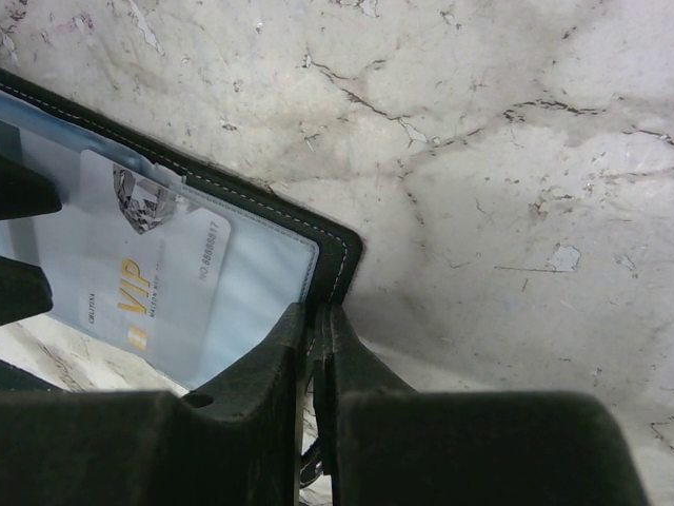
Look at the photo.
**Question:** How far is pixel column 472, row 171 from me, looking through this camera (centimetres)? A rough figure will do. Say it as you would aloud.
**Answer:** eleven centimetres

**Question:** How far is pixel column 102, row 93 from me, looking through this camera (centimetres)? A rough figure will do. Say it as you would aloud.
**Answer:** fourteen centimetres

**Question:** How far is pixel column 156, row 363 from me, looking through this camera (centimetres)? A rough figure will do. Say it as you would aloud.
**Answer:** nineteen centimetres

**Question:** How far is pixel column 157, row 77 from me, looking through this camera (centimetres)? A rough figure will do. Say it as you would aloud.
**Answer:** thirteen centimetres

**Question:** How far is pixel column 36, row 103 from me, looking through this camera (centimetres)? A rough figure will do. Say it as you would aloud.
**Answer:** fifteen centimetres

